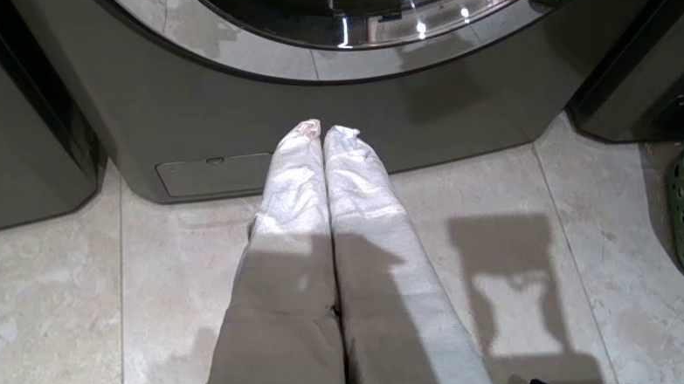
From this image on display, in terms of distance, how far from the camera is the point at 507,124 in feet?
2.826

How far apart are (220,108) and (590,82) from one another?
58.3 centimetres

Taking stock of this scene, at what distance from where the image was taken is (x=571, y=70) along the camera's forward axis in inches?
30.13

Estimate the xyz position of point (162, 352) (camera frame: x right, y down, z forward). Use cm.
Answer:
(-25.5, 22.7, 78.6)

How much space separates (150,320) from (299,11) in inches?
19.80

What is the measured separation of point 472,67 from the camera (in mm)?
687

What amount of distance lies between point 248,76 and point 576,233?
57.8 cm

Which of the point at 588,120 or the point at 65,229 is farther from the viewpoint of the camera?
the point at 588,120

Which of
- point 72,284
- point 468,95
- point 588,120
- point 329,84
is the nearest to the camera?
point 329,84

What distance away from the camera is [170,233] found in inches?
33.70

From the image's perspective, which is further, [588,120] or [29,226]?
[588,120]

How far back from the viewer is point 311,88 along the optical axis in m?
0.641

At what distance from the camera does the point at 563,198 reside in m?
0.930

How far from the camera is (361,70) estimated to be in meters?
0.611

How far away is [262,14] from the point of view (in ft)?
1.696

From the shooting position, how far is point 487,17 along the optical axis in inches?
22.90

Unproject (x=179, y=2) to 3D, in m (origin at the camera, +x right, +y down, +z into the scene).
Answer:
(-0.137, -0.160, 0.466)

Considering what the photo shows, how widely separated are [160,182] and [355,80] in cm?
32.8

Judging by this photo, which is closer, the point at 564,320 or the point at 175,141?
the point at 175,141

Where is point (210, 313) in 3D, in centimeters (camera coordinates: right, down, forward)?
(-19.1, 17.6, 81.3)

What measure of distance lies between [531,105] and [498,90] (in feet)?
0.302

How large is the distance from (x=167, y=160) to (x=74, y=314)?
281mm

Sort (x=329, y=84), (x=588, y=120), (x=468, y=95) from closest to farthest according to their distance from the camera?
(x=329, y=84) < (x=468, y=95) < (x=588, y=120)
